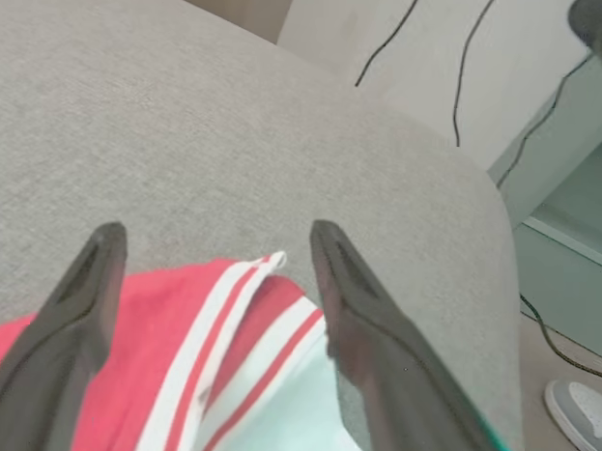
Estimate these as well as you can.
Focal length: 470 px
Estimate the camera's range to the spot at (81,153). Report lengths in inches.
Depth: 8.9 in.

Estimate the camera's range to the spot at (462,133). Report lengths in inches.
Depth: 36.7 in.

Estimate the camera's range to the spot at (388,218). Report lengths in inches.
Depth: 12.5 in.

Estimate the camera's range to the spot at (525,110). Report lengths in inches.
Depth: 34.8 in.

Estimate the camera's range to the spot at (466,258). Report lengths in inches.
Depth: 12.9 in.

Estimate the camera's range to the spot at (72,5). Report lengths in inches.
Depth: 13.6 in.

